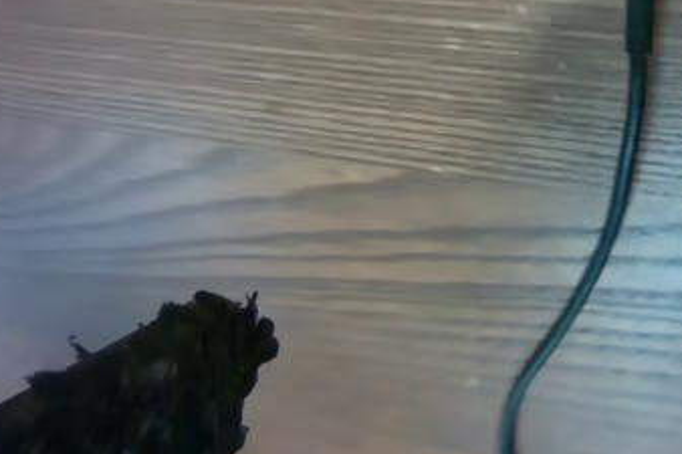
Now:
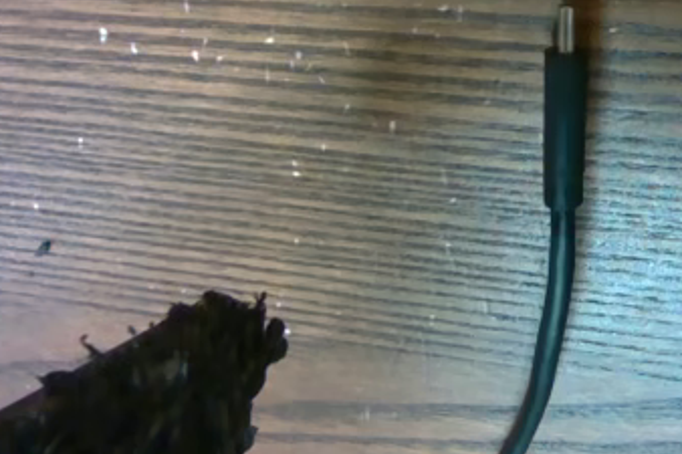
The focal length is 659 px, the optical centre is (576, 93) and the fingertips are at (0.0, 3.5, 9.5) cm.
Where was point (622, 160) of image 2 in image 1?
[680, 31]
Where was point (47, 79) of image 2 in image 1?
out of view
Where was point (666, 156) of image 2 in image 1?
out of view
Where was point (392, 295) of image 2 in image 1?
[514, 139]
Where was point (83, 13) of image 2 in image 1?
out of view
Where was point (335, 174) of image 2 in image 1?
[478, 47]
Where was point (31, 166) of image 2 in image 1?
[272, 47]
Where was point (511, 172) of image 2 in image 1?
[603, 41]
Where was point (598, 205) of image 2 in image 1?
[663, 65]
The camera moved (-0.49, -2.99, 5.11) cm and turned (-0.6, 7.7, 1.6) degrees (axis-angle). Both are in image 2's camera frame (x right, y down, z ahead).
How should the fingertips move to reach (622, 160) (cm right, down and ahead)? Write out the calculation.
In image 1: (680, 31)
Lens distortion: small
Without the rotation = (680, 31) rotated by (0.6, -7.7, -1.6) degrees = (589, 23)
Parallax in y = 23 - 160 = -137 px
Pixels from centre = 23 - 93 = -70 px
Depth = (focal length × move down - pixels from centre × move ahead) / parallax = (659 × (-2.99) - (-70) × 5.11) / (-137) = (-1970.41 - (-357.7)) / (-137) = -1612.71 / (-137) = 11.8 cm
Right of the camera = (x - centre x) × depth / focal length = (622 - 576) × 11.8 / 659 = 0.8 cm
Down from the camera = (y - centre y) × depth / focal length = (160 - 93) × 11.8 / 659 = 1.2 cm
From the fingertips = (right, down, depth) - fingertips = (0.8, 1.2, 11.8) - (0.0, 3.5, 9.5) = (0.8, -2.3, 2.3) cm
Is that point where the fingertips would close? no
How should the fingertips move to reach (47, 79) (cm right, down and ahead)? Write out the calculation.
In image 1: out of view, so can't triangulate
Depth ≈ 13.4 cm
Right of the camera = (x - centre x) × depth / focal length = (47 - 576) × 13.4 / 659 = -10.8 cm
Down from the camera = (y - centre y) × depth / focal length = (79 - 93) × 13.4 / 659 = -0.3 cm
From the fingertips = (right, down, depth) - fingertips = (-10.8, -0.3, 13.4) - (0.0, 3.5, 9.5) = (-10.8, -3.8, 3.9) cm
Is that point where the fingertips would close? no
